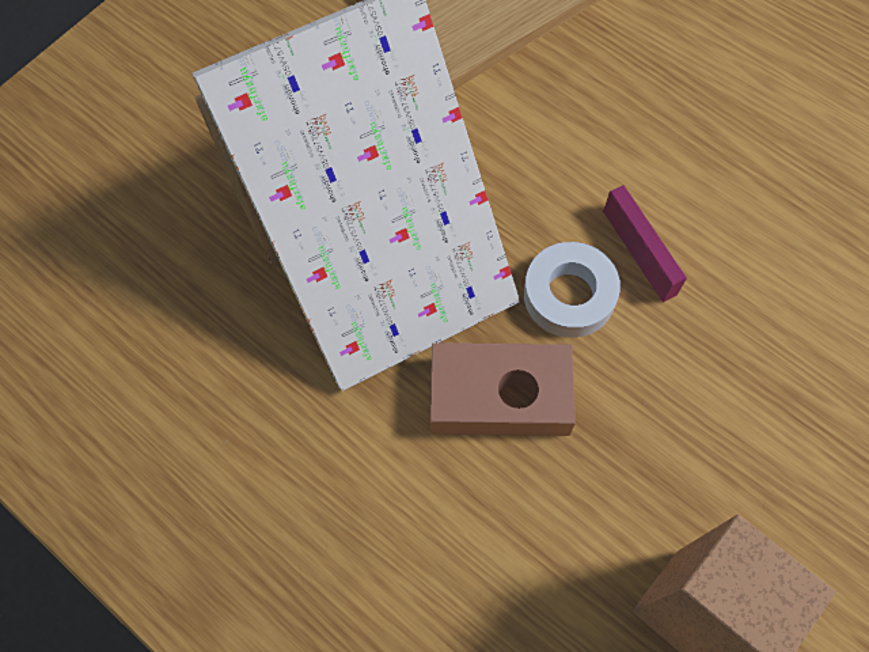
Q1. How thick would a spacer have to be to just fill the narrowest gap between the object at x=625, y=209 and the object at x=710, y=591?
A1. 17 centimetres

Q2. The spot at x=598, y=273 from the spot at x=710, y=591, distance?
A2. 24 centimetres

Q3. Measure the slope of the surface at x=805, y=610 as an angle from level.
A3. 0°

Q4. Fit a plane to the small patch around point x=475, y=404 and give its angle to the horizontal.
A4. 0°

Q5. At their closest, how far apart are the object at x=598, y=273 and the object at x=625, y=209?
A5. 2 centimetres

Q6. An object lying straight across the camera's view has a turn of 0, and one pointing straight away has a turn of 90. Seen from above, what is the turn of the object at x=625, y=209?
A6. 63°

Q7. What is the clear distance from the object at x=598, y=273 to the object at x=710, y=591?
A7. 15 centimetres

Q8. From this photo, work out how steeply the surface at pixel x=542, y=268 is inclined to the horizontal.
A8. 1°

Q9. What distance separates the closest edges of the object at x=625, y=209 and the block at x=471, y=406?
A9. 8 centimetres

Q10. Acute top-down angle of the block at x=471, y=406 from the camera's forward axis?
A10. 87°

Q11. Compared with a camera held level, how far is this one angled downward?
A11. 68°

